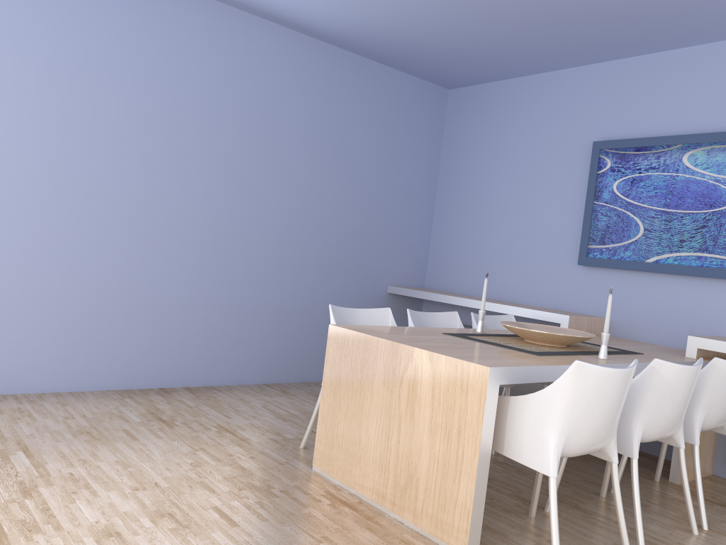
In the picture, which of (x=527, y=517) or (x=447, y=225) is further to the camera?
(x=447, y=225)

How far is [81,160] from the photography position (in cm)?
388

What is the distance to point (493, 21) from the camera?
412 centimetres

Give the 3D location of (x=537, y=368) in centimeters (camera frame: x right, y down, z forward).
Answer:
(69, 38, 248)

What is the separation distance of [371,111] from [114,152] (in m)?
2.16

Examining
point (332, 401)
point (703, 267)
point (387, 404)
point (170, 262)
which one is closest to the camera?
point (387, 404)

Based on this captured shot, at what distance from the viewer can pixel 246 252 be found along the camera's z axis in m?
4.66

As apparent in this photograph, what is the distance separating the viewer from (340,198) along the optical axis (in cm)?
516

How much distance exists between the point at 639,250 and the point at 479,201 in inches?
61.0

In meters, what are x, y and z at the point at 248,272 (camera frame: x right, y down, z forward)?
(-0.85, 0.00, 4.69)

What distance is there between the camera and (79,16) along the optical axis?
150 inches

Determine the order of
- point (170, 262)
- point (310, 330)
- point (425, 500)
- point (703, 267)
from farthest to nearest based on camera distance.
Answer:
1. point (310, 330)
2. point (170, 262)
3. point (703, 267)
4. point (425, 500)

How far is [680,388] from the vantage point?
266 cm

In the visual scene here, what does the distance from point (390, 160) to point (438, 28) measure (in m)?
1.34

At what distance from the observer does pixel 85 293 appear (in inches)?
156

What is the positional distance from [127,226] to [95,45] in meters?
1.13

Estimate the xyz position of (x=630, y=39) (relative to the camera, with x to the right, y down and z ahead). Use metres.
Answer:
(1.77, -1.54, 4.15)

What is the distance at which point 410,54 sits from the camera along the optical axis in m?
4.98

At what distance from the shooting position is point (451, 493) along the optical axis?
7.83ft

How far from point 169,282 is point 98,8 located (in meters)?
1.77

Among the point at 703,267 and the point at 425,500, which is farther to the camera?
the point at 703,267

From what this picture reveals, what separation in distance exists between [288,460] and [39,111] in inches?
98.3

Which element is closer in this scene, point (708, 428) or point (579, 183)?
point (708, 428)
